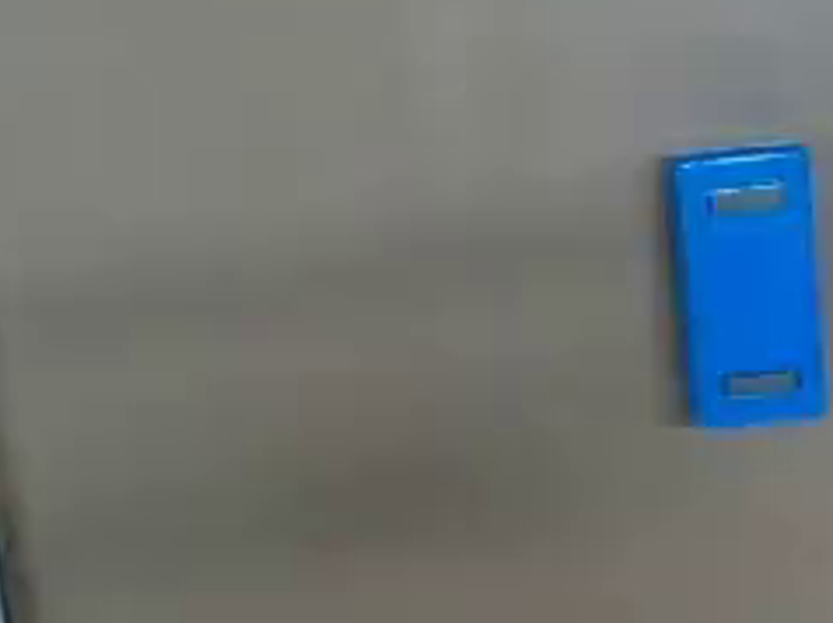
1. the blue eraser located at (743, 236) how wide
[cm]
5.2
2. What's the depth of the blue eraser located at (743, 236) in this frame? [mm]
517
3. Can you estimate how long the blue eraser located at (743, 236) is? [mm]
107
